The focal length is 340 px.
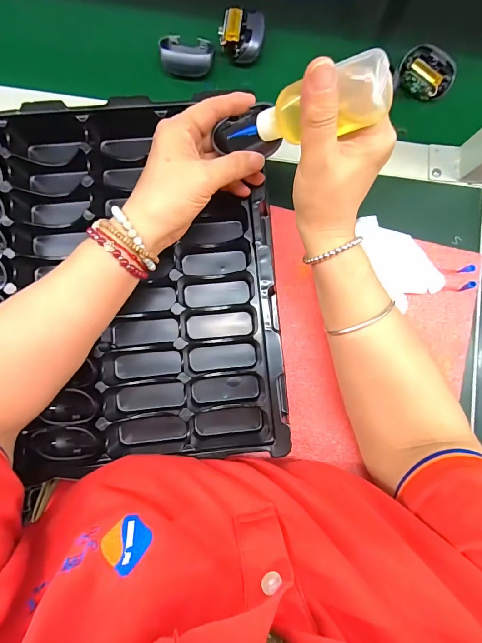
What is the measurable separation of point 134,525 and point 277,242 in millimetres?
264

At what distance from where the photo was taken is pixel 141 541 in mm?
183

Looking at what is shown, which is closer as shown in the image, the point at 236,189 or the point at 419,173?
the point at 236,189

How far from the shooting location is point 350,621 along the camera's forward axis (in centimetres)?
16.9

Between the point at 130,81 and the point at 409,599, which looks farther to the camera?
the point at 130,81

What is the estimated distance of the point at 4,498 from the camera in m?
0.20

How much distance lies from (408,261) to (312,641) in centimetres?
30.8

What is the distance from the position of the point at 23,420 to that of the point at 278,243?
27.2cm

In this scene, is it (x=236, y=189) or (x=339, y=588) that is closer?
(x=339, y=588)

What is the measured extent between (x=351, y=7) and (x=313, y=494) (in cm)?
74.7

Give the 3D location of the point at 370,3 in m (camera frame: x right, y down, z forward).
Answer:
(0.217, -0.534, 0.571)

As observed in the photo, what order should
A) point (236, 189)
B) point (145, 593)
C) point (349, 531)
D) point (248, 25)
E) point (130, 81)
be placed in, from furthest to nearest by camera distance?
point (130, 81) → point (248, 25) → point (236, 189) → point (349, 531) → point (145, 593)

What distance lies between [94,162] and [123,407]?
238 millimetres

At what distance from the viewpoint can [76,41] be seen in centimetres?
73.8

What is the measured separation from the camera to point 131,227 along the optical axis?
0.820 feet

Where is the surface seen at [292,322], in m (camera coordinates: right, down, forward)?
(0.051, 0.001, 0.338)

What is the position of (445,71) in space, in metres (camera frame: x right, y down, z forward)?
(0.209, -0.255, 0.347)

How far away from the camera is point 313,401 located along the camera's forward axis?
337 millimetres

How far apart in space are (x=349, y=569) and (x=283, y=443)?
0.11 m

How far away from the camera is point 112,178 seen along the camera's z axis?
1.130 feet

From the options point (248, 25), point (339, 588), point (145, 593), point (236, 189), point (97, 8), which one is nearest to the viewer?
point (145, 593)

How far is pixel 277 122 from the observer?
230 millimetres
